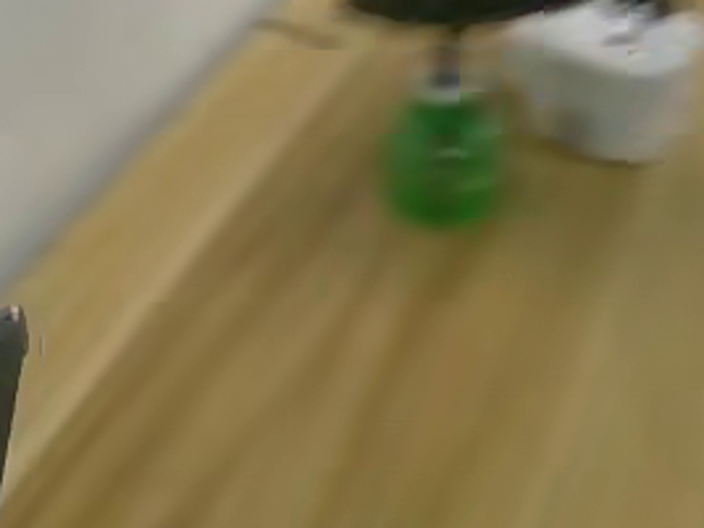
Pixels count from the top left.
Prompt: Depth to the small green liquid bottle near (447, 158), please. [m]
Response: 0.367 m

Prompt: how far away is the white mosquito repellent heater near (608, 77) from the camera in this shot
[m]
Response: 0.387 m

Prompt: Between the white mosquito repellent heater near (608, 77) and the small green liquid bottle near (447, 158), how far is it? [m]
Response: 0.072 m

Prompt: Can you tell how far pixel (350, 482) is from the camera? [m]
Response: 0.299 m

Prompt: What's the distance to pixel (38, 300) from the camera position? [m]
Response: 0.358 m

Prompt: Who is nearer to the camera, pixel (426, 266) or pixel (434, 424)?
Response: Pixel (434, 424)

Prompt: How far from the camera would you say pixel (59, 487) is? [m]
Response: 0.302 m

Prompt: Let me check the distance from pixel (59, 487) to pixel (250, 66). [m]
Response: 0.225 m

